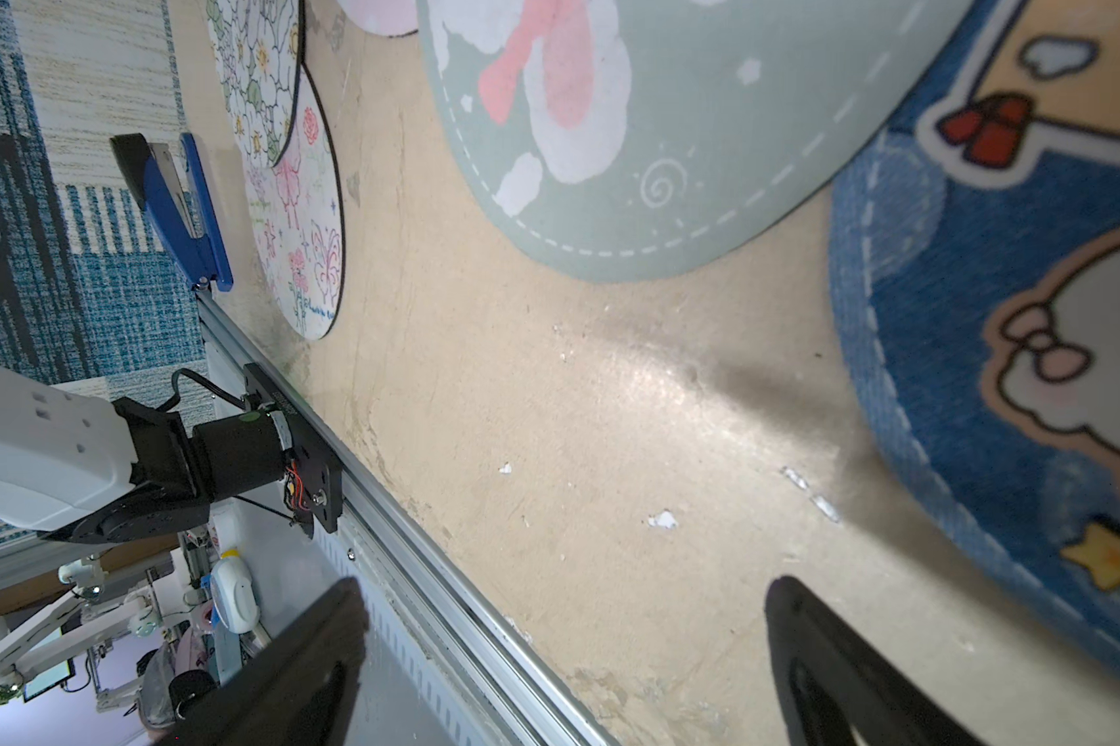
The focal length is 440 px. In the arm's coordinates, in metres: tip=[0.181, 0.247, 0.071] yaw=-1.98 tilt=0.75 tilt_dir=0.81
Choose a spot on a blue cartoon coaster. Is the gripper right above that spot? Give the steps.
Blue cartoon coaster: pixel (1018, 249)
Spot straight below the gripper: (695, 496)
Offset right in the picture ≈ 0.061 m
Offset up in the picture ≈ 0.071 m
Picture right, in the arm's axes = (cos(yaw), sin(yaw)) = (cos(-1.98), sin(-1.98)) = (-0.398, -0.917)
Picture up, in the arm's axes = (-sin(yaw), cos(yaw)) = (0.917, -0.398)
Move = offset right × picture right + offset up × picture up = 0.061 × (-0.398, -0.917) + 0.071 × (0.917, -0.398) = (0.041, -0.084) m
Goal = tip + move = (0.181, 0.247) + (0.041, -0.084) = (0.222, 0.163) m
Distance to move = √(0.041² + (-0.084)²) = 0.093 m
Lined up (within 0.02 m)? 0.093 ≥ 0.02, so no
